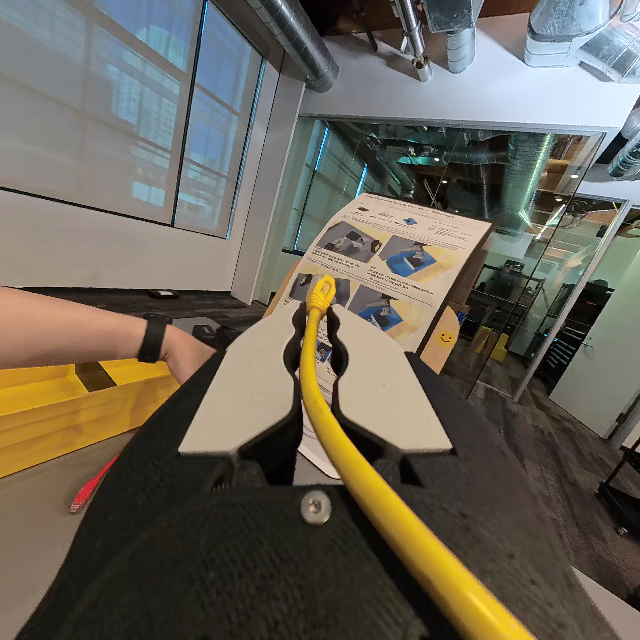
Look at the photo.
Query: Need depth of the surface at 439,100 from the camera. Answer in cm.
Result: The camera is 241.2 centimeters from the surface at 439,100.
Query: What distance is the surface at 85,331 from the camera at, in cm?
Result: It's roughly 30.6 centimeters from the lens.
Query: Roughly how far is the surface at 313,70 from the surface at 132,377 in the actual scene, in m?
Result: Just about 3.472 meters.
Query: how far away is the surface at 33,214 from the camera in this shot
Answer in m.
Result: The depth is 2.044 meters.
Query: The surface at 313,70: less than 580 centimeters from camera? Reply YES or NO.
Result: YES.
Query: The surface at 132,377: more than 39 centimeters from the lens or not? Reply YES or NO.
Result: YES.
